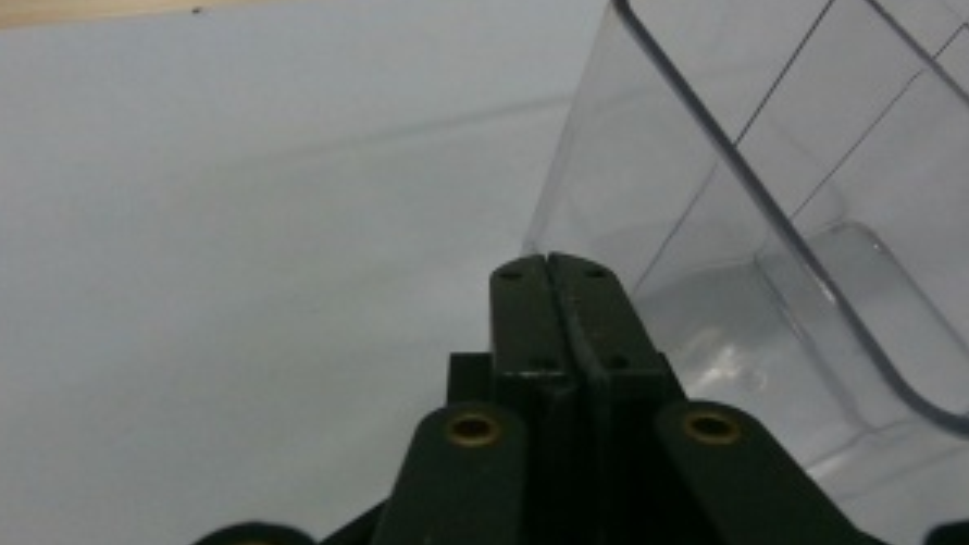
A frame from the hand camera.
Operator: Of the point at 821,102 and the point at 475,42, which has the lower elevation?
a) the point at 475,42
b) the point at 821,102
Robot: a)
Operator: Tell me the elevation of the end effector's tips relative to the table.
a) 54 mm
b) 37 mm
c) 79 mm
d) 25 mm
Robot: a)
